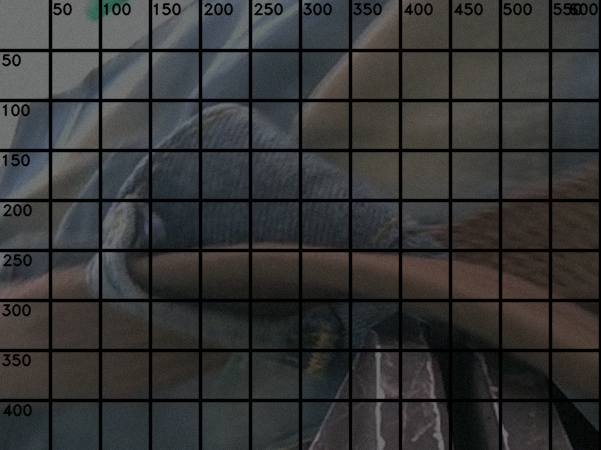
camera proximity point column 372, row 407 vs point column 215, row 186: Point column 372, row 407.
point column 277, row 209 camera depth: 105 mm.
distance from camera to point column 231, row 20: 368 mm.
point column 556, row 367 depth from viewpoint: 66 mm.
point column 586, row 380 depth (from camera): 66 mm.
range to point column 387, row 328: 74 mm.
